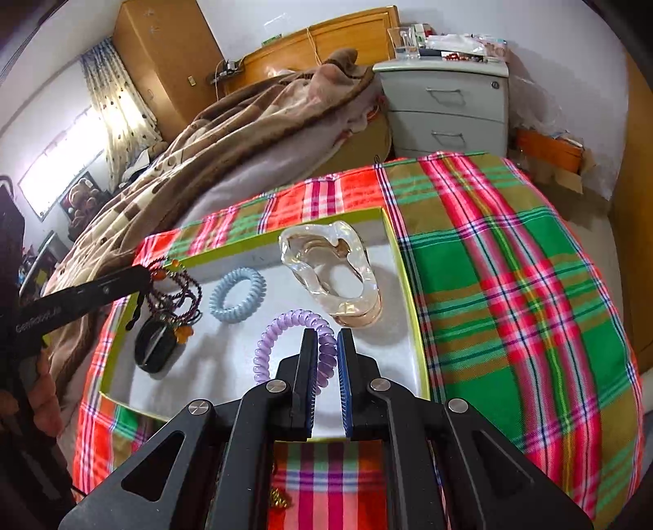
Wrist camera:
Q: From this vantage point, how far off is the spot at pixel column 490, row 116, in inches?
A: 18.7 inches
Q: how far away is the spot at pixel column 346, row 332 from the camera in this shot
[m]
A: 0.111 metres
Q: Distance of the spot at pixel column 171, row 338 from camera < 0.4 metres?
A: yes
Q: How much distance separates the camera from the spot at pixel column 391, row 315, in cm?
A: 15.9 centimetres
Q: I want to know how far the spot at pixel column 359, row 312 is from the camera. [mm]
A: 136 millimetres
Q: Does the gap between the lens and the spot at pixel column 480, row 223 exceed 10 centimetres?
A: yes
